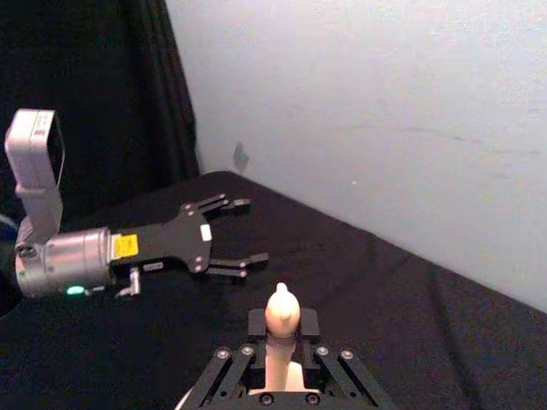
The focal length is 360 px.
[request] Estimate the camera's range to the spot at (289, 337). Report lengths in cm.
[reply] 15.2 cm
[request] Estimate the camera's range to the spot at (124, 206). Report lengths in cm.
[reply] 76.1 cm
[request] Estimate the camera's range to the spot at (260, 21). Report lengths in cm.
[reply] 59.6 cm
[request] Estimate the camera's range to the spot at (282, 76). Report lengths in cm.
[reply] 60.3 cm
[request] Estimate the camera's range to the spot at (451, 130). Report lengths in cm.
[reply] 41.1 cm
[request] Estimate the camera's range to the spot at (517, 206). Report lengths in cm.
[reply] 38.3 cm
